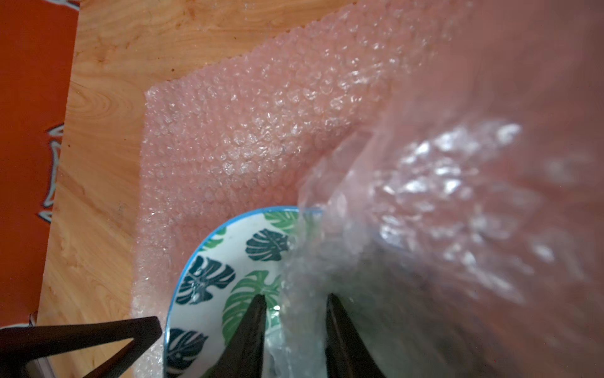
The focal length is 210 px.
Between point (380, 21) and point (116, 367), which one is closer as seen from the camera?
point (380, 21)

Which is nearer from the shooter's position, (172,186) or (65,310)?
(172,186)

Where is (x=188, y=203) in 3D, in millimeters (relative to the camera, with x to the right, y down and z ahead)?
(-90, 14, 178)

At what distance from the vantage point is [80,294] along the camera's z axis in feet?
0.95

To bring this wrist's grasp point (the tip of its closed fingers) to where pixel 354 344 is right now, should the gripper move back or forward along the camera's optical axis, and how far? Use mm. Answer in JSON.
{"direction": "back", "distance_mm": 29}

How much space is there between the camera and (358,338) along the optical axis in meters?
0.07

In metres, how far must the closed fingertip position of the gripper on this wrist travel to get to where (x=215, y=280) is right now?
0.04

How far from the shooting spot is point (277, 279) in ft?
0.40

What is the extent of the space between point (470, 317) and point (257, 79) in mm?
166

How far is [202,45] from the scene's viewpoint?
18.1 centimetres

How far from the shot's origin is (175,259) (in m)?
0.18

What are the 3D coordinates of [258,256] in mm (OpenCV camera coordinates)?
(-20, 35, 113)

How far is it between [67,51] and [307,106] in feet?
1.58

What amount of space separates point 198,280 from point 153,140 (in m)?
0.17

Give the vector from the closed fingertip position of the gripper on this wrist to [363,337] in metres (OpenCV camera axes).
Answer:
(0.030, 0.014, 0.001)

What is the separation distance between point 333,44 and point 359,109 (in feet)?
0.13

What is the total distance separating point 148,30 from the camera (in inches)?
8.99

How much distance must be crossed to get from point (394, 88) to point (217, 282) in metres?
0.13

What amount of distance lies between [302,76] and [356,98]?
38mm

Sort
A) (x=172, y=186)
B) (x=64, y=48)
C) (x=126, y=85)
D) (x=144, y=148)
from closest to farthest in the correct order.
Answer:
(x=172, y=186) < (x=144, y=148) < (x=126, y=85) < (x=64, y=48)

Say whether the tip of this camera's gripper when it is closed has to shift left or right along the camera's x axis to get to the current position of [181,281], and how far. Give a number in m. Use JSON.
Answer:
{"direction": "left", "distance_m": 0.057}

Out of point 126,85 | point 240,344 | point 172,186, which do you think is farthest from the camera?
point 126,85

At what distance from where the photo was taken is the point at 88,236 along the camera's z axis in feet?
0.93

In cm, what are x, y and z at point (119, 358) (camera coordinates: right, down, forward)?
(-12.1, 11.1, 14.5)

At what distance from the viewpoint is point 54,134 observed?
36.3 centimetres

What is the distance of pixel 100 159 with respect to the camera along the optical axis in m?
0.27

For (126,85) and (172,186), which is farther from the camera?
(126,85)
